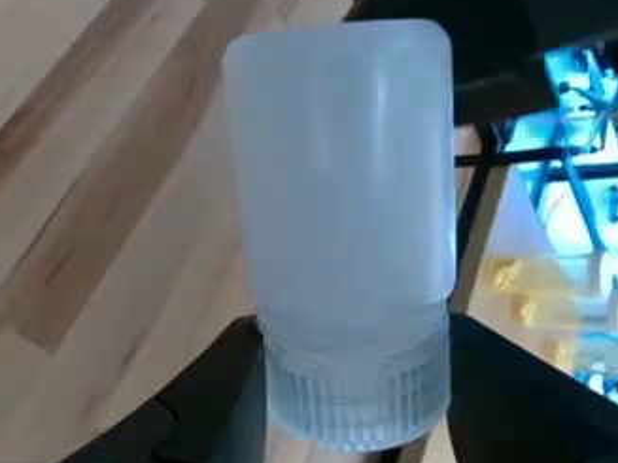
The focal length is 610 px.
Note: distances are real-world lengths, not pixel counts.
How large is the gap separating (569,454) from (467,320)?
0.04 meters

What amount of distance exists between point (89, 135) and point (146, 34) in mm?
73

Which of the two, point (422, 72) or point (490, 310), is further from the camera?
point (490, 310)

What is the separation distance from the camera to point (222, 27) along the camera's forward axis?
0.40 m

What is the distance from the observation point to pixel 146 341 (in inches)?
13.82

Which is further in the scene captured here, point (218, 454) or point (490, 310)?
point (490, 310)

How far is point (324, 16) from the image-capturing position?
19.19 inches

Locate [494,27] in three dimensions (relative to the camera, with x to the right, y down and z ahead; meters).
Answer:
(0.033, -0.036, 0.110)

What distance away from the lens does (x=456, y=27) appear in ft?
0.36

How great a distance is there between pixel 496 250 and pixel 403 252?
0.30 m

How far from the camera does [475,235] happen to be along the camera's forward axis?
0.37 metres

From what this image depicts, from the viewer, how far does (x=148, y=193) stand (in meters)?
0.35

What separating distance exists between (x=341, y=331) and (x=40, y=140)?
10.18 inches

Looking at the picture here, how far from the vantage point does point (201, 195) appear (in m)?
0.38

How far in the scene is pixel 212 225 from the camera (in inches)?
15.41

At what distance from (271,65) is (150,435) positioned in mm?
51

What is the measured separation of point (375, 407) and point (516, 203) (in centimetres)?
33.3

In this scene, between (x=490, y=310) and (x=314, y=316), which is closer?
(x=314, y=316)

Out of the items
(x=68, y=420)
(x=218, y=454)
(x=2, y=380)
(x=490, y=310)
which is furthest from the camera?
(x=490, y=310)

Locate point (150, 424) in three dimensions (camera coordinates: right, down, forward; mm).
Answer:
(-17, 21, 67)

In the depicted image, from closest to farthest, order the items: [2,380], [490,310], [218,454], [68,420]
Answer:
[218,454], [2,380], [68,420], [490,310]

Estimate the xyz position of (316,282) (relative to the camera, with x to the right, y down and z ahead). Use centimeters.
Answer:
(0.1, 0.8, 9.2)

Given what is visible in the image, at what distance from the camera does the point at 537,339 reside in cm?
43.4
